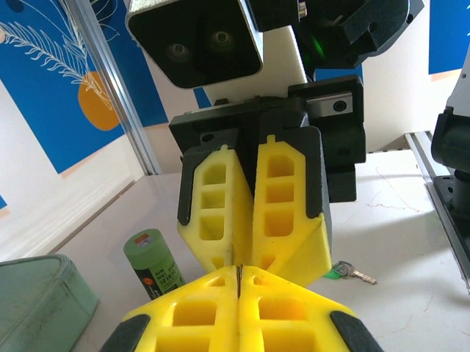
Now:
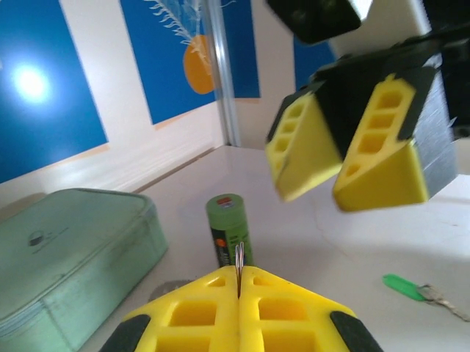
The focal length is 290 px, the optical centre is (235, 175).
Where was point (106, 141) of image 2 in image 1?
[5, 204]
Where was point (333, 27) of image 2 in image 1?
moved
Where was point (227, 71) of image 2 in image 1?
[128, 102]
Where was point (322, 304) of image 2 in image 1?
on the gripper
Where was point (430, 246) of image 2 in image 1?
[339, 225]
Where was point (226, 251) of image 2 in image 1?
[156, 288]
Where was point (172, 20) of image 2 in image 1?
[55, 62]
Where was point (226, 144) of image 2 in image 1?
[146, 174]
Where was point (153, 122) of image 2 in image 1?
[59, 171]
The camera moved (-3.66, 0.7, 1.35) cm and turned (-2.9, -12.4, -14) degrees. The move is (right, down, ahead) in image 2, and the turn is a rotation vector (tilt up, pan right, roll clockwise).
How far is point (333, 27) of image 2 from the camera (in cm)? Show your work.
Match in image 1: it moved, so can't triangulate
Estimated depth ≈ 15.2 cm
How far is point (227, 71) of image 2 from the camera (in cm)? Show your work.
Match in image 1: (128, 102)
Lens distortion: small
Corrected for the turn = (128, 102) rotated by (2.9, 12.4, 14) degrees = (215, 74)
Shift in x = 215 − 227 = -12 px
Pixels from centre = 215 − 235 = -20 px
Depth = (focal length × move right − pixels from centre × move ahead) / shift = (290 × (-3.66) − (-20) × 1.35) / (-12) = (-1061.4 − (-27)) / (-12) = -1034.4 / (-12) = 86.2 cm
